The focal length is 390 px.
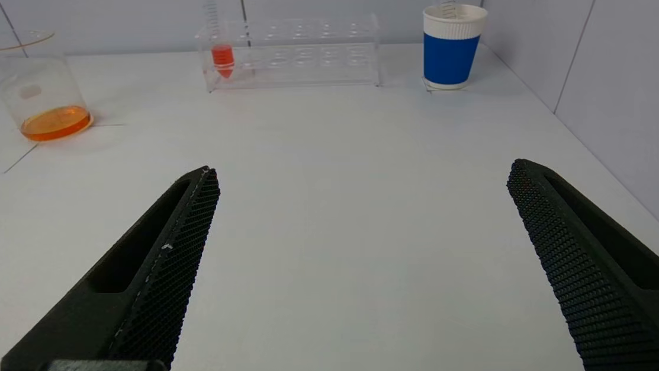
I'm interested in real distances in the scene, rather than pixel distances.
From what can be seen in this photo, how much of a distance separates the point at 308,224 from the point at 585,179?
10.13 inches

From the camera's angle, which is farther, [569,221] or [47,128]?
[47,128]

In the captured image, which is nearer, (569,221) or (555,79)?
(569,221)

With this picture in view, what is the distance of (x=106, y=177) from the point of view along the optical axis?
381 mm

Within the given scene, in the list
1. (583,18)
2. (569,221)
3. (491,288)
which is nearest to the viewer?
(569,221)

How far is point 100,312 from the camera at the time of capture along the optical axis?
72 millimetres

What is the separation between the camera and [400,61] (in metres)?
0.596

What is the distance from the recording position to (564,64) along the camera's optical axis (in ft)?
1.392

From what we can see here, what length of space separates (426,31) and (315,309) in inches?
14.82

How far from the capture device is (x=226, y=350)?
0.755 feet

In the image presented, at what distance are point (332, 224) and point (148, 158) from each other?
21.9 centimetres

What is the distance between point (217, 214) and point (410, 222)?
0.530ft

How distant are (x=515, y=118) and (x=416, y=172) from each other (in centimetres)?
16.4

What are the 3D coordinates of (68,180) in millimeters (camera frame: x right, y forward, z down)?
(-256, 378, -5)

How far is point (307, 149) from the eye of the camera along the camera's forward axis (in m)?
0.406

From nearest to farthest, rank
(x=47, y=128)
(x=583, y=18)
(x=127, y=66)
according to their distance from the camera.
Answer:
(x=583, y=18)
(x=47, y=128)
(x=127, y=66)

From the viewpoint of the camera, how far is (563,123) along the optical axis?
0.429 meters

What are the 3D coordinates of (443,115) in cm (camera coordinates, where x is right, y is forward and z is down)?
(13.3, 45.2, -8.2)

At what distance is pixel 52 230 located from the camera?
322mm

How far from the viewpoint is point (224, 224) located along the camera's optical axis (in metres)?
0.319

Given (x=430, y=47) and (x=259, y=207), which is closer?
(x=259, y=207)

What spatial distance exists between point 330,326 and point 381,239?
0.084 meters

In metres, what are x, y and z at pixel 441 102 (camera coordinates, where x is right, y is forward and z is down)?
(0.139, 0.480, -0.103)
